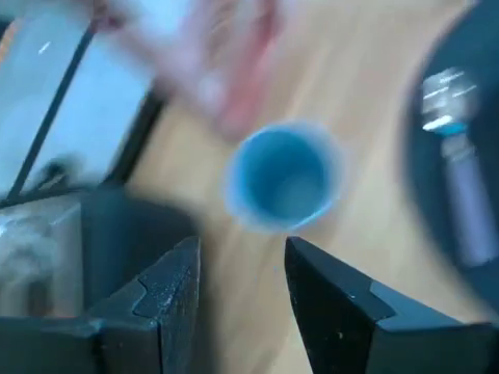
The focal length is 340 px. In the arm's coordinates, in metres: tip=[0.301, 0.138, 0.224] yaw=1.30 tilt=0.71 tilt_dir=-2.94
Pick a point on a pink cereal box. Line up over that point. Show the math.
Pink cereal box: at (187, 43)
Where the gripper would land: (311, 270)
Offset right in the picture ~ -0.062 m
Offset up in the picture ~ 0.162 m
Picture right, in the arm's axes = (cos(yaw), sin(yaw)) = (cos(1.30), sin(1.30)) = (0.267, 0.964)
Picture up, in the arm's axes = (-sin(yaw), cos(yaw)) = (-0.964, 0.267)
Move = offset right * picture right + offset up * picture up = -0.062 * (0.267, 0.964) + 0.162 * (-0.964, 0.267) = (-0.173, -0.017) m
Target = tip + move = (0.301, 0.138) + (-0.173, -0.017) = (0.128, 0.121) m
Length of the move = sqrt((-0.173)**2 + (-0.017)**2) = 0.174 m
Lined up before the move (within 0.02 m)? 0.174 >= 0.02, so no
